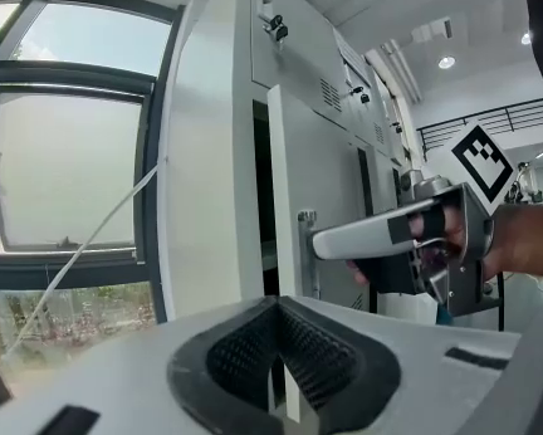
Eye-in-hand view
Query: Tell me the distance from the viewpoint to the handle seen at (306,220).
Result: 0.205 meters
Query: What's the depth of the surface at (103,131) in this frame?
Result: 0.654 meters
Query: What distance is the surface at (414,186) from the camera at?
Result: 0.165 meters
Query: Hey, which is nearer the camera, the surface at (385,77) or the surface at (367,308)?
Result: The surface at (367,308)
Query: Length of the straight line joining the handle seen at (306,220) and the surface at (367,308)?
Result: 0.318 meters
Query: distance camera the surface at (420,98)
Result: 4.917 meters
